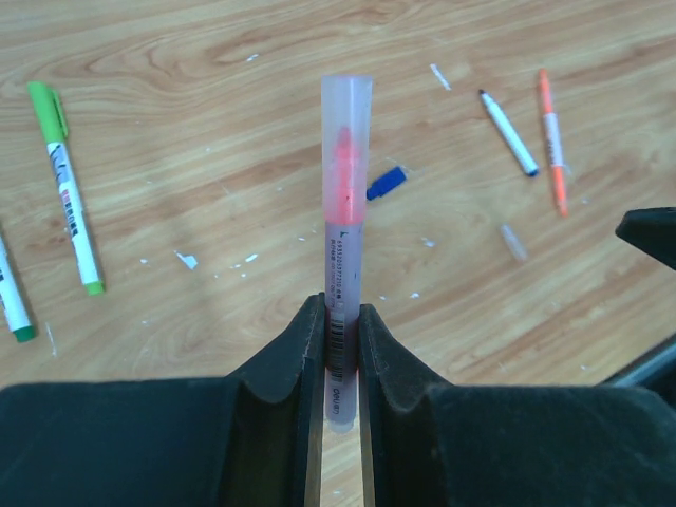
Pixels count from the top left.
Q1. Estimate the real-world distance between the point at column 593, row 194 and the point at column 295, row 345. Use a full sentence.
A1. The Euclidean distance from the point at column 593, row 194 to the point at column 295, row 345 measures 37.1 centimeters.

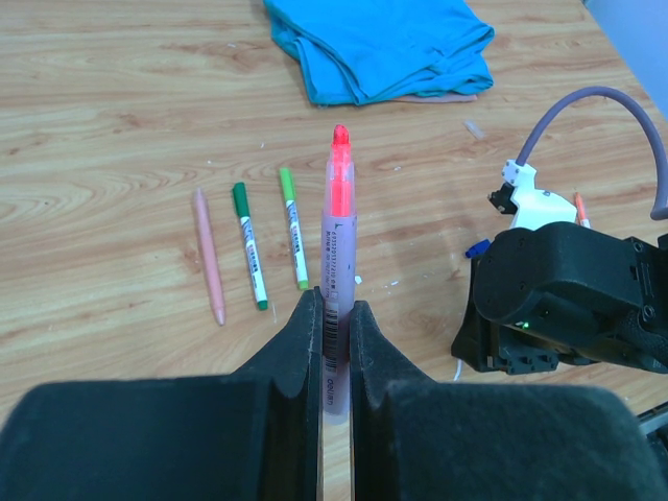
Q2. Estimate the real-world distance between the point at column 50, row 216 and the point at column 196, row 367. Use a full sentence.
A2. The Euclidean distance from the point at column 50, row 216 to the point at column 196, row 367 measures 20.5 centimeters.

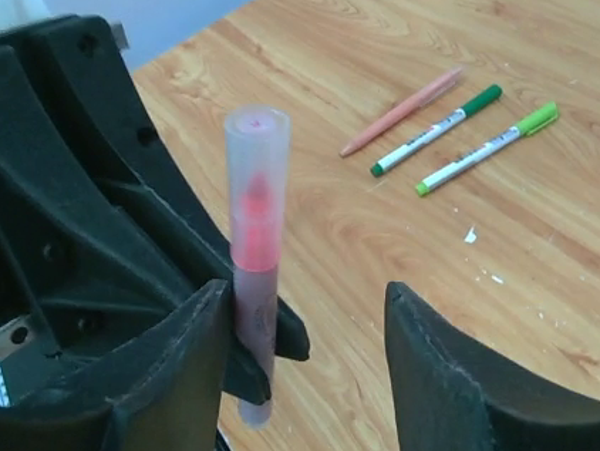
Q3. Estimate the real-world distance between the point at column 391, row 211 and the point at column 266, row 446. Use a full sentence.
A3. The Euclidean distance from the point at column 391, row 211 to the point at column 266, row 446 measures 20.1 centimeters.

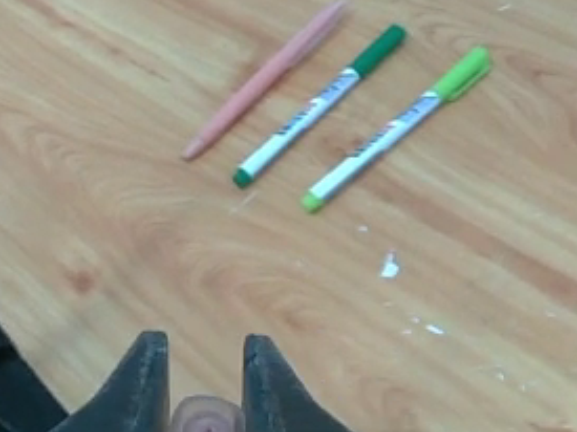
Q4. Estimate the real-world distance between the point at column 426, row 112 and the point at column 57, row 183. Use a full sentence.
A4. The Euclidean distance from the point at column 426, row 112 to the point at column 57, row 183 measures 22.9 centimeters.

